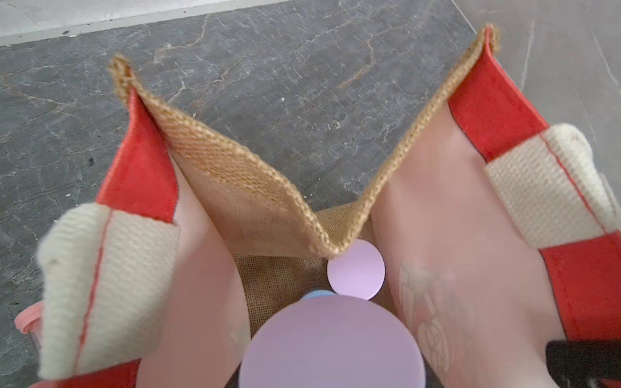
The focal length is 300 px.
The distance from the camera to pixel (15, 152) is 33 cm.
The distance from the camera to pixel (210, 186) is 13 cm.
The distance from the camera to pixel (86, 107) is 36 cm.
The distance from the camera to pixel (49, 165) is 33 cm.
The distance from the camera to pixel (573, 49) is 42 cm.
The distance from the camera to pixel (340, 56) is 44 cm.
